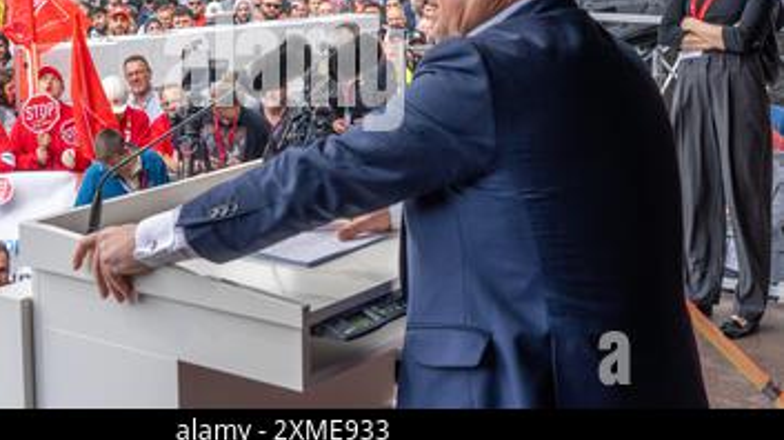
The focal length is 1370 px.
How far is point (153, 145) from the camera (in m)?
2.283
